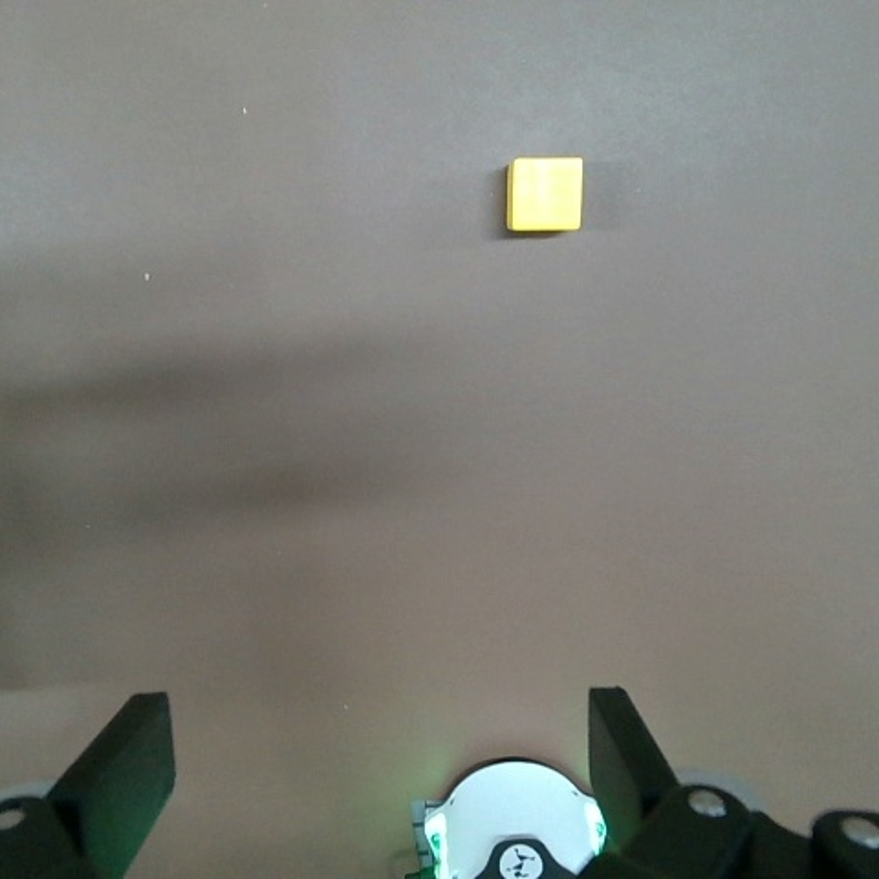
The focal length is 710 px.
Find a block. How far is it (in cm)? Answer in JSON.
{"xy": [542, 184], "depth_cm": 51.3}
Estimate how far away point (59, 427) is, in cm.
61.8
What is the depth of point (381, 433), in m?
0.611
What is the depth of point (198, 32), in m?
0.521
